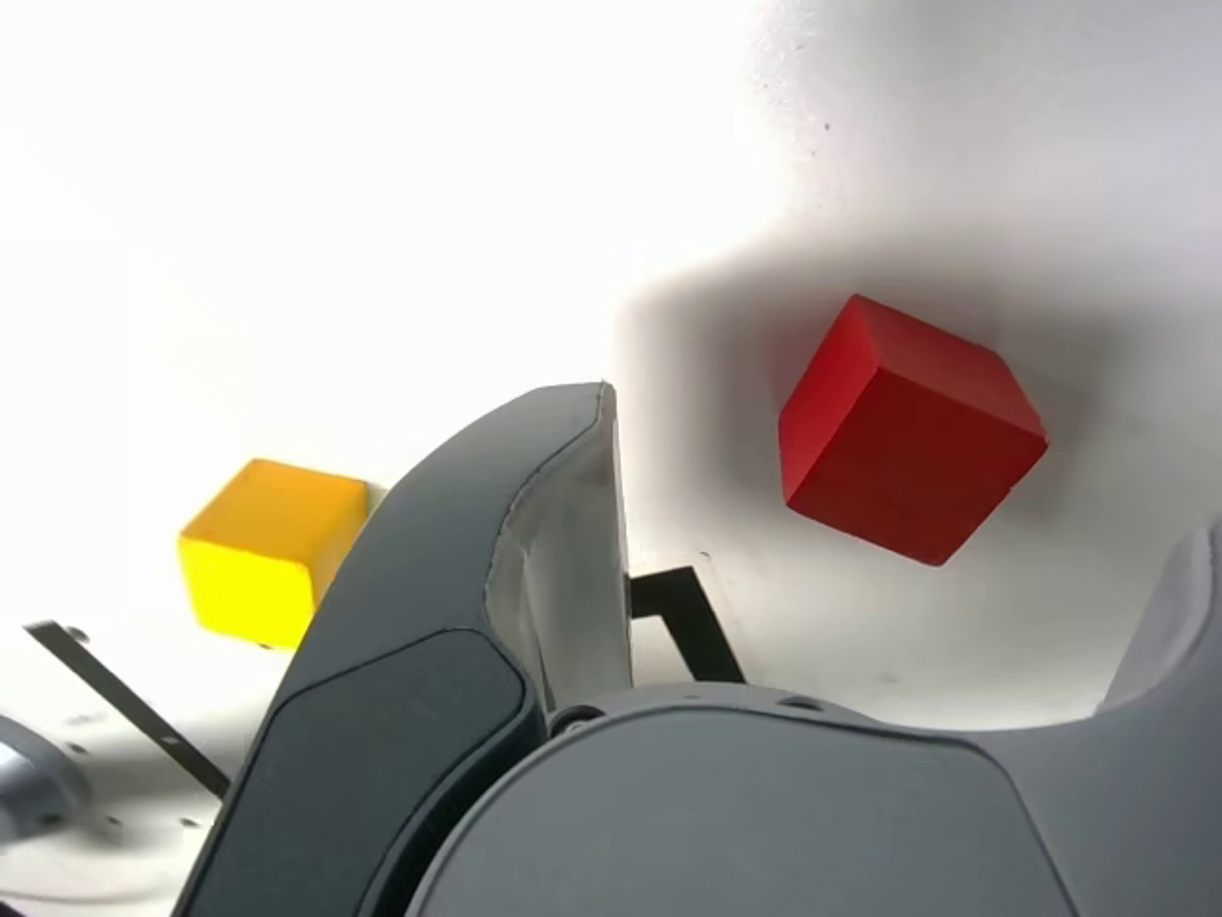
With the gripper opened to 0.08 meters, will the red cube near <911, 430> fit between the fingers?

yes

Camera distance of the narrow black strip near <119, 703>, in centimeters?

approx. 34.1 centimeters

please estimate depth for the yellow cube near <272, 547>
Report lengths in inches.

approx. 8.3 inches

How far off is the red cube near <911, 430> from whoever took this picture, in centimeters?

approx. 15.2 centimeters

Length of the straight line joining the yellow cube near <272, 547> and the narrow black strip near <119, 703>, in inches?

approx. 8.1 inches

